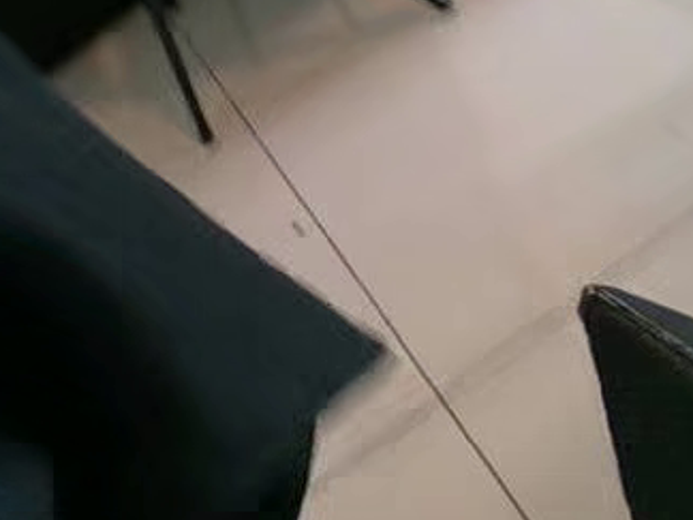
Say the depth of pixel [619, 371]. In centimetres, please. 10.4 centimetres
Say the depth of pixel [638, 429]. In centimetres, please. 10.0 centimetres
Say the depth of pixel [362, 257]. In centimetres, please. 103.2 centimetres
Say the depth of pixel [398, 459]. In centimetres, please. 90.6 centimetres
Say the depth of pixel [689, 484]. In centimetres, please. 9.0 centimetres
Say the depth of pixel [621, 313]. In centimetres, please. 10.4 centimetres
